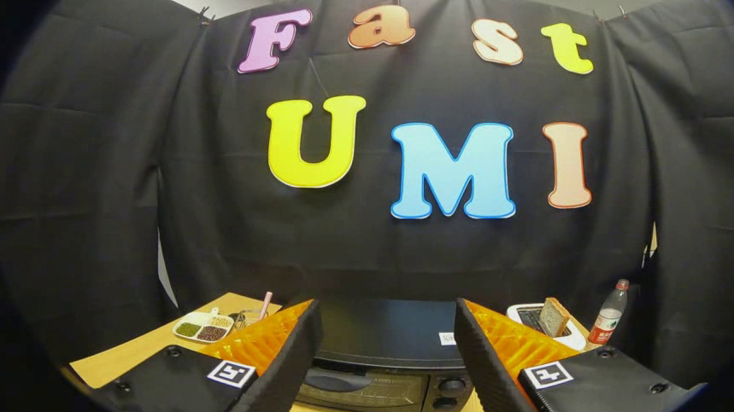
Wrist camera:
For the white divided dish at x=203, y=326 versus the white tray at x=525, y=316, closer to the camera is the white tray.
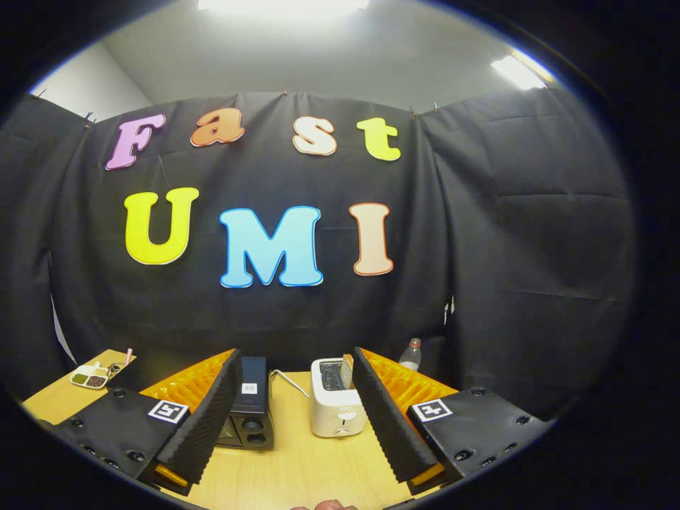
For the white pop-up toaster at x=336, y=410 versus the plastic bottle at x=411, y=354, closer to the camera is the white pop-up toaster.
